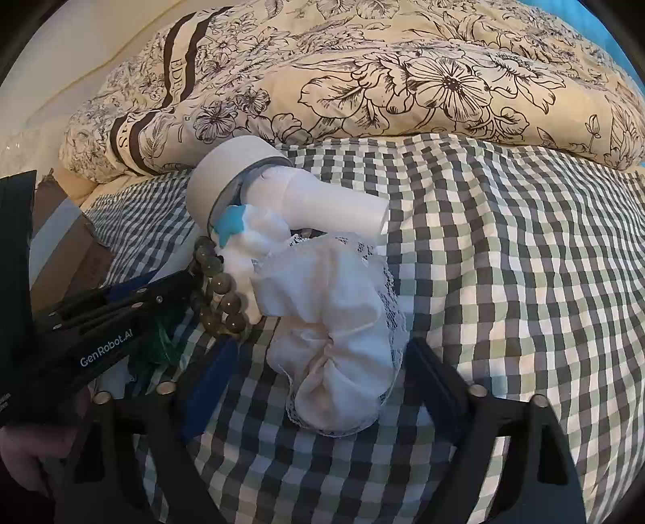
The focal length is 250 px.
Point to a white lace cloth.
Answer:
(334, 322)

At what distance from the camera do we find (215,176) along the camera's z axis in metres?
0.130

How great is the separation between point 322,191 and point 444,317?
0.099 meters

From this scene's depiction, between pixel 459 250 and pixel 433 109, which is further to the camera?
pixel 433 109

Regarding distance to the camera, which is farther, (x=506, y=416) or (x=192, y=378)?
(x=192, y=378)

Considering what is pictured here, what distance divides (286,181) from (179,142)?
0.781 ft

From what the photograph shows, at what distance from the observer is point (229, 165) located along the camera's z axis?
130 millimetres

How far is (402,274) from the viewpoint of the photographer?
0.445ft

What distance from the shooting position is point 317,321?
100 mm

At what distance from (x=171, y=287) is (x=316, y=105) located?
0.701ft

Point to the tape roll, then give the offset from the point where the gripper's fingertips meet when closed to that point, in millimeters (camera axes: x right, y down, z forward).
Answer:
(226, 177), offset (-57, -91, 0)

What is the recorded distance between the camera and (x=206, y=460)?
0.094m

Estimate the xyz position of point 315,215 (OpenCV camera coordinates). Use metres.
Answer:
(-0.004, -0.033, 0.144)

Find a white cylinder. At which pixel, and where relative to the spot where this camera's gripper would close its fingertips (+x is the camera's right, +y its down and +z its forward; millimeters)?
[334,205], offset (6, -75, 13)

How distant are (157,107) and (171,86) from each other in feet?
0.217

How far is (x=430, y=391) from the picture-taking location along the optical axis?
3.11 inches

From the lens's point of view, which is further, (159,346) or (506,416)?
(159,346)

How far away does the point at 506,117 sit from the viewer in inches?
6.37

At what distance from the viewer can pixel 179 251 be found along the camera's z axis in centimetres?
18.0

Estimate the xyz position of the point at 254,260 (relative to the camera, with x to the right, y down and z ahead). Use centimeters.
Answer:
(-3.7, -0.6, 13.1)

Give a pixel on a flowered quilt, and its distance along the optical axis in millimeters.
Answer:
[363, 81], 191 millimeters
